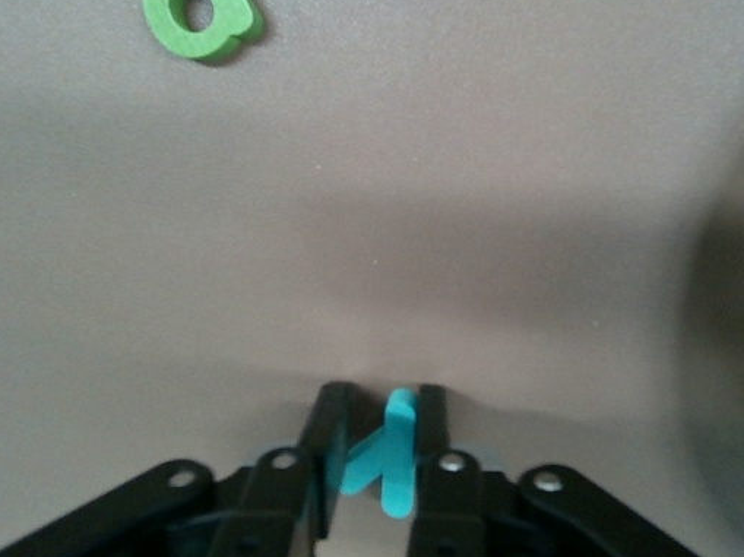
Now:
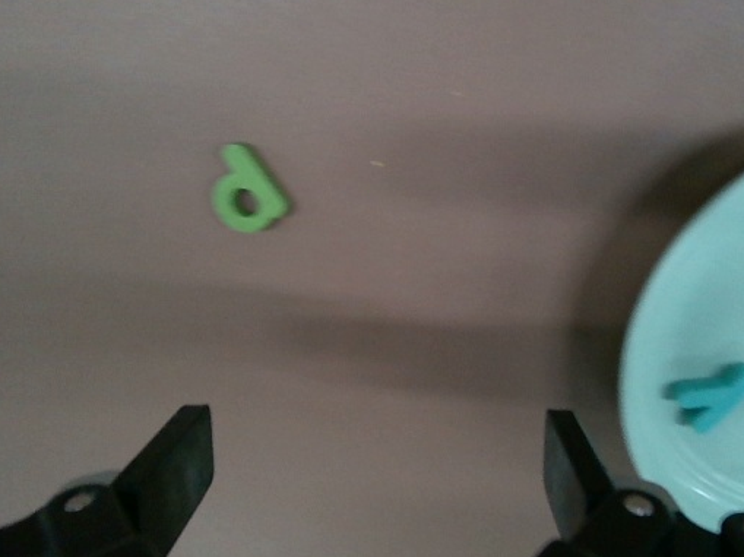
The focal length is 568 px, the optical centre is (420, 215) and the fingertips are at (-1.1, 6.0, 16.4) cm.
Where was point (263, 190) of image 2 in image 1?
out of view
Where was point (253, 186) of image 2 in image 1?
out of view
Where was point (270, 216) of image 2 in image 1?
[230, 33]
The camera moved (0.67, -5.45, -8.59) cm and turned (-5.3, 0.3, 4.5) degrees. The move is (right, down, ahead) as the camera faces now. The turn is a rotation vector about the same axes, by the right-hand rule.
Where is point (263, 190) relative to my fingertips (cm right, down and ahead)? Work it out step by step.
Match in image 1: out of view, so can't triangulate
Depth by eye ~ 21.4 cm
Right of the camera = (x - centre x) * depth / focal length = (263 - 420) * 21.4 / 568 = -5.9 cm
Down from the camera = (y - centre y) * depth / focal length = (190 - 215) * 21.4 / 568 = -0.9 cm
Offset = (right, down, depth) - fingertips = (-5.9, -0.9, 21.4) - (-1.1, 6.0, 16.4) = (-4.8, -6.9, 5.0) cm
If I closed now, would that point be between the fingertips? no
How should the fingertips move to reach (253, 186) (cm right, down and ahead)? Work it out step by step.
Match in image 1: out of view, so can't triangulate
Depth by eye ~ 21.4 cm
Right of the camera = (x - centre x) * depth / focal length = (253 - 420) * 21.4 / 568 = -6.3 cm
Down from the camera = (y - centre y) * depth / focal length = (186 - 215) * 21.4 / 568 = -1.1 cm
Offset = (right, down, depth) - fingertips = (-6.3, -1.1, 21.4) - (-1.1, 6.0, 16.4) = (-5.2, -7.1, 5.0) cm
If I closed now, would that point be between the fingertips? no
